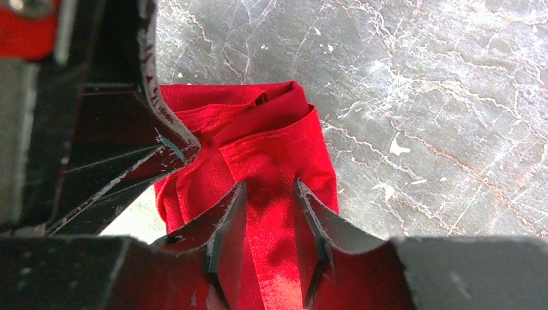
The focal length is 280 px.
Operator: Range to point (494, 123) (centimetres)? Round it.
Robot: 15 centimetres
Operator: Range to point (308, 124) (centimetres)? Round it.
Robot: 14 centimetres
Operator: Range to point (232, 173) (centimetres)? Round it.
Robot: 15 centimetres
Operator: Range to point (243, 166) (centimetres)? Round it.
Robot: 15 centimetres
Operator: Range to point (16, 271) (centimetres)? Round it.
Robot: 3 centimetres
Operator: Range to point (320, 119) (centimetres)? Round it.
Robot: 15 centimetres
